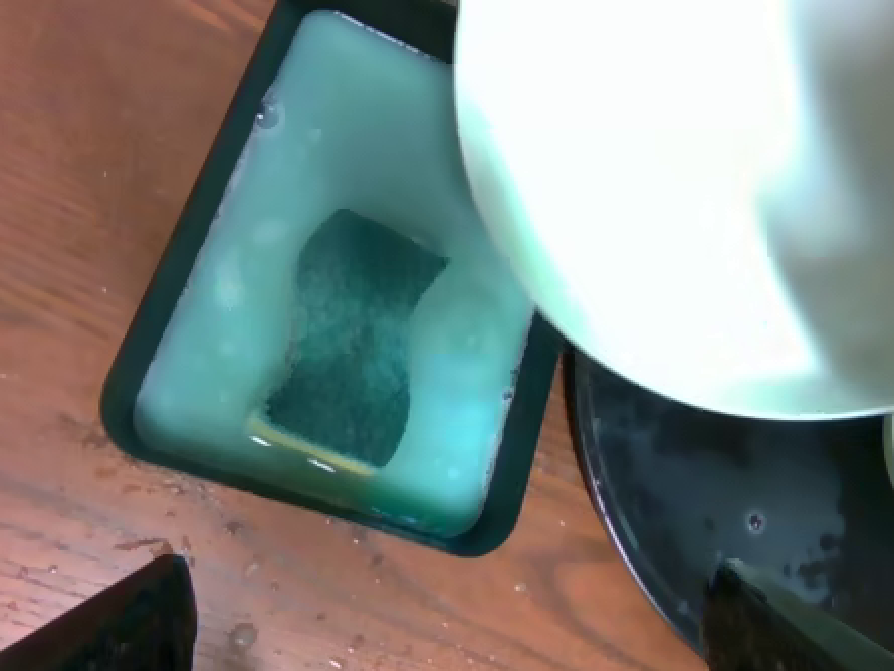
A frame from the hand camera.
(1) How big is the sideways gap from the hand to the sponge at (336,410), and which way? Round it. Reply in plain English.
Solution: To line the gripper up with the sponge, it needs to move 0.05 metres left.
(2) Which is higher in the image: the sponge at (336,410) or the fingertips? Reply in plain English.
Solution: In the image, the sponge at (336,410) appears higher than the fingertips.
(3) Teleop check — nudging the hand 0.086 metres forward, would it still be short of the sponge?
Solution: yes
